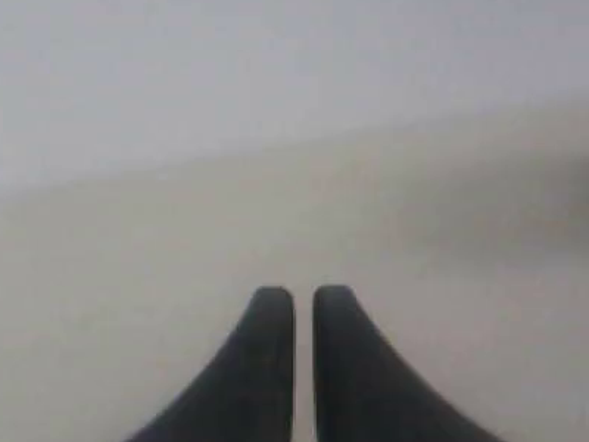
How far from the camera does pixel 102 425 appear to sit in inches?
17.18

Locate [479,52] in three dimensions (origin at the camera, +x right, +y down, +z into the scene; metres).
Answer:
(0.168, -0.153, 0.648)

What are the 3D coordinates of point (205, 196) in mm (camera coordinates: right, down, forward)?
(-82, -23, 671)

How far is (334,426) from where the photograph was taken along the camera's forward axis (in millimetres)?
78

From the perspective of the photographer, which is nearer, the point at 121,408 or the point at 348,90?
the point at 121,408

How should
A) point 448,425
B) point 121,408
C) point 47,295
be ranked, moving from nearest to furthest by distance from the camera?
1. point 448,425
2. point 121,408
3. point 47,295

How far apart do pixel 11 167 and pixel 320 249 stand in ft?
1.267

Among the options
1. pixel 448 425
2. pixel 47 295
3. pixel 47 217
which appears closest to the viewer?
pixel 448 425

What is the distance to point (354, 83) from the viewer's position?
2.214 ft

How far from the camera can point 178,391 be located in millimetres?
447

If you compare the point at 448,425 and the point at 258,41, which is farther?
the point at 258,41

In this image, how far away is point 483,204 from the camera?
1.831ft

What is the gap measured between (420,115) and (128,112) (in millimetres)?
286

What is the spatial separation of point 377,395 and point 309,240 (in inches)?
18.94

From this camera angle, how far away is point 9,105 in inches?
28.41

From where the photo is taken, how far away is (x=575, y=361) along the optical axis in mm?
400

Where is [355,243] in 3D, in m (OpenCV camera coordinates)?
(0.046, 0.017, 0.548)

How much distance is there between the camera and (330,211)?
59.8 centimetres

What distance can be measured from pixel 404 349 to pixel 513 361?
6.2 cm

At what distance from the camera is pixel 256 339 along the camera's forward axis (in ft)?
0.317

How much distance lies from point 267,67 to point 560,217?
0.300 meters

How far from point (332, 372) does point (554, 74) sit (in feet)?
2.061
